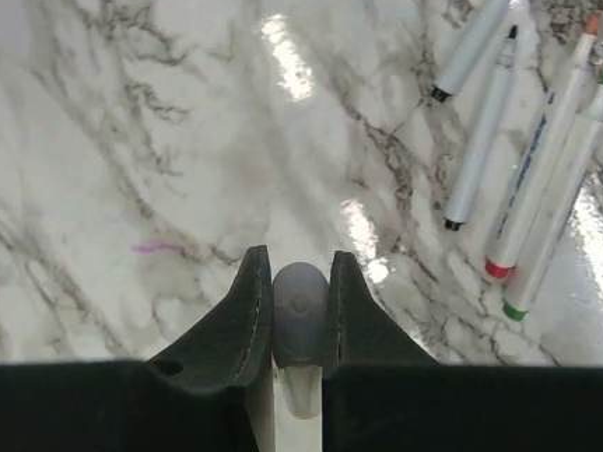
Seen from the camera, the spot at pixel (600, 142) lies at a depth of 0.213 meters.
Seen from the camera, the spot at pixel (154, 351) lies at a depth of 0.323 meters.
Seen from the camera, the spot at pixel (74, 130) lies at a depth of 0.293 meters.
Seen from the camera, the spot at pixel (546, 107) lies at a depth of 0.209 meters.
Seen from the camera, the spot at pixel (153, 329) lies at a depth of 0.319 meters.
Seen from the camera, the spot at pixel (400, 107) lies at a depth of 0.235 meters.
